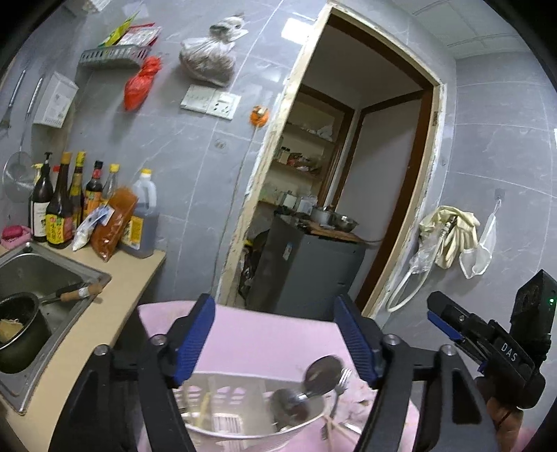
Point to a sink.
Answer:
(42, 271)

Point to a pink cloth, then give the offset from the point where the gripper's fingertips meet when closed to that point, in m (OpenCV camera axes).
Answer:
(265, 334), offset (-0.022, 0.162, 0.299)

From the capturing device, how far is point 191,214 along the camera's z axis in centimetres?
63.1

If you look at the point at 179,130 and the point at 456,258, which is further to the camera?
the point at 456,258

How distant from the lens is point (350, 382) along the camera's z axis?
368 millimetres

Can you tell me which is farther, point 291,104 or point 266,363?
point 291,104

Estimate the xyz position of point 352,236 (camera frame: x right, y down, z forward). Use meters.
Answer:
(0.481, -0.037, 1.286)

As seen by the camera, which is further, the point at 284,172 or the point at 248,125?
the point at 284,172

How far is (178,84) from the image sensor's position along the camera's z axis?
1.580 ft

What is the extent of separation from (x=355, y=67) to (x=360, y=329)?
84.44 inches

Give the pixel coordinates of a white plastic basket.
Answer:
[244,428]

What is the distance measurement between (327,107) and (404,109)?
86.2 cm

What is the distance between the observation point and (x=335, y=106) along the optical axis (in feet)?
5.673

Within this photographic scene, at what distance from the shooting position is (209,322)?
0.351ft

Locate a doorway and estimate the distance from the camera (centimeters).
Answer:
[348,174], 177.6 centimeters

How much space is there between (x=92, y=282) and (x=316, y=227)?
1138 mm

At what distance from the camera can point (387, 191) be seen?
1238mm

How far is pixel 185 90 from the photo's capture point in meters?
0.494

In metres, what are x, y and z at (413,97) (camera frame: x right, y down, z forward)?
(0.974, -1.029, 1.014)

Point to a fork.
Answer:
(339, 386)

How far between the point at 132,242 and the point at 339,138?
1.943 m

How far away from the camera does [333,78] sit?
1582mm
